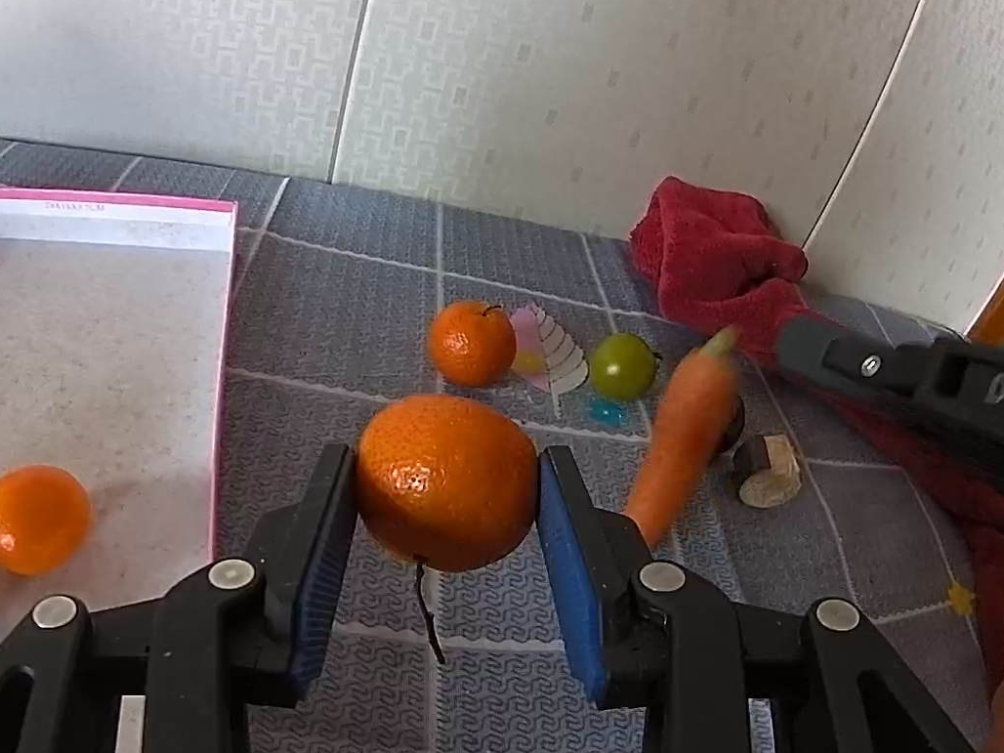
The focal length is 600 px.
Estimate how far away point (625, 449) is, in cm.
26.5
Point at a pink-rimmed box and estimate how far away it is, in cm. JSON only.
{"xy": [227, 325], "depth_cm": 23.3}
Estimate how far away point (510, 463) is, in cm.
11.1
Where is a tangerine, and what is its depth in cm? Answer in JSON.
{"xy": [471, 343], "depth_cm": 25.6}
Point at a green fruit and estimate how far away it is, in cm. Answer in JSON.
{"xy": [622, 364], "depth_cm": 27.7}
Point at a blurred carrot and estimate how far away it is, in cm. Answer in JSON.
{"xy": [684, 442], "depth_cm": 22.4}
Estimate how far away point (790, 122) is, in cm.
38.5
